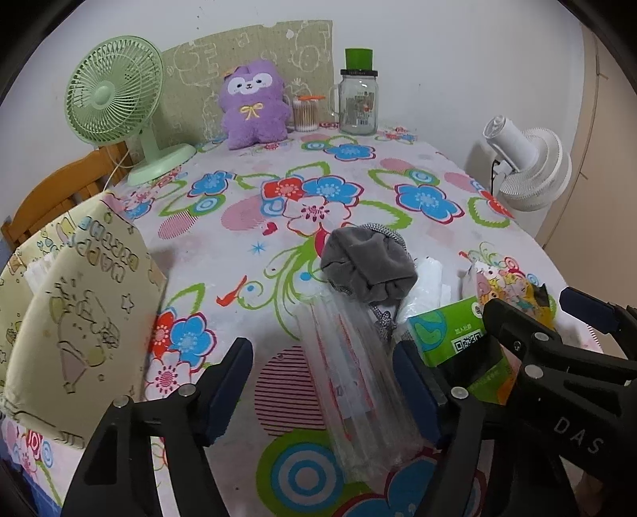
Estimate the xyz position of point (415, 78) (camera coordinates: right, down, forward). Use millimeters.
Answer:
(241, -508, 433)

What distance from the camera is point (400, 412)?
0.359ft

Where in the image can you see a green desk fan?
(119, 95)

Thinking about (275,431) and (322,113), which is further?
(322,113)

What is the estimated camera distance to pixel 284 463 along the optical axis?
0.321 ft

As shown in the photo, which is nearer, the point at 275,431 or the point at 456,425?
the point at 456,425

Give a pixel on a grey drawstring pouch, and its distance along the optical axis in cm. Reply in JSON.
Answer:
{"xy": [368, 264], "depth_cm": 14.3}

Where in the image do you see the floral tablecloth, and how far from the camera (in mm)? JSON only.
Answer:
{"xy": [223, 278], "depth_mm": 184}

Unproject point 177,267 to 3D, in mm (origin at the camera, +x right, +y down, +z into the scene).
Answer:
(-130, -10, 196)

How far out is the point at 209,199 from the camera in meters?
0.276

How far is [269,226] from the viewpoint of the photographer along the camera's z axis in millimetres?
225

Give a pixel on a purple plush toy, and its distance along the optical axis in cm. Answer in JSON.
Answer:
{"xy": [254, 103], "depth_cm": 36.1}

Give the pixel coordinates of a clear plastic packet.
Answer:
(358, 381)

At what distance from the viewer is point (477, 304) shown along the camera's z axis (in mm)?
116

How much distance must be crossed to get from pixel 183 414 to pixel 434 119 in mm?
759

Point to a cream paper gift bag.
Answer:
(75,318)

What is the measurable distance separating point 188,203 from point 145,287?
16.9cm

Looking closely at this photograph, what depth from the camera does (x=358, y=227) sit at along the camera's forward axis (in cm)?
15.9

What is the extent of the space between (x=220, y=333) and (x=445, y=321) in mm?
137

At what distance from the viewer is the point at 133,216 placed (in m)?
0.277

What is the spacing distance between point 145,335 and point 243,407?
88mm

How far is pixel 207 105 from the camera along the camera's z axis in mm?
428

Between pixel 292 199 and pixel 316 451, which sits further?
pixel 292 199
